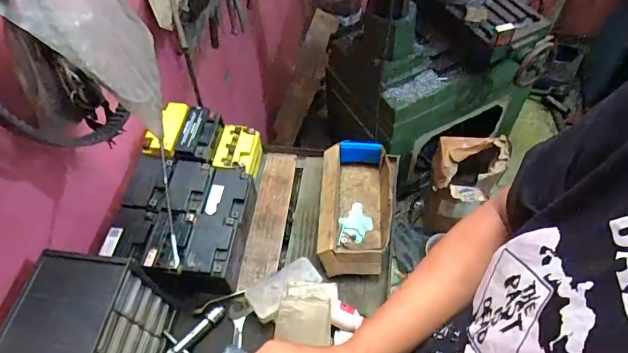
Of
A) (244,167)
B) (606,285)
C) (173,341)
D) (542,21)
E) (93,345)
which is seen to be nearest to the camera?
(606,285)

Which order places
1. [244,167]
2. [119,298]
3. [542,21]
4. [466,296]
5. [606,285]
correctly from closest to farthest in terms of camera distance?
[606,285], [466,296], [119,298], [244,167], [542,21]

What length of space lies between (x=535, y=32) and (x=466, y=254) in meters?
1.050

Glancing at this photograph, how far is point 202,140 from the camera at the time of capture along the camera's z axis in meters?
0.841

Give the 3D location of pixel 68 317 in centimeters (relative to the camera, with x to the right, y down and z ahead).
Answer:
(-30.9, 18.1, 56.3)

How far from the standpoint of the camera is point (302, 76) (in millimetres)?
1573

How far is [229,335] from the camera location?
72.6 centimetres

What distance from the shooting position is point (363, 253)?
0.748 meters

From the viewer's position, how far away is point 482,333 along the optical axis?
10.90 inches

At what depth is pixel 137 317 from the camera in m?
0.634

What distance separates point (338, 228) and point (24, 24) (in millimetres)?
583

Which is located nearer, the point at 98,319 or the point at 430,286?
the point at 430,286

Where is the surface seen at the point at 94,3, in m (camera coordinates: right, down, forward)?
(-0.238, -0.189, 0.507)

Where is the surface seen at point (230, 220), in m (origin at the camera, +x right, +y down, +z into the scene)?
(-0.144, 0.080, 0.761)

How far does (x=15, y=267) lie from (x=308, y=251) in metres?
0.444

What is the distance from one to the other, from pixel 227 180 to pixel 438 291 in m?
0.512

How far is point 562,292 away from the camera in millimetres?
228

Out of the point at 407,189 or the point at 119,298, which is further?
the point at 407,189

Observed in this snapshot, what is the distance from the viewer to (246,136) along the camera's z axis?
0.884 metres

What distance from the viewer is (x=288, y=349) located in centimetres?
39.0

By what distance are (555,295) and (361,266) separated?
53.8cm

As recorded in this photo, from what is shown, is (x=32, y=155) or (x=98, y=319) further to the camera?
(x=32, y=155)

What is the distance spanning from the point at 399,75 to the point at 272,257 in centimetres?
77.1
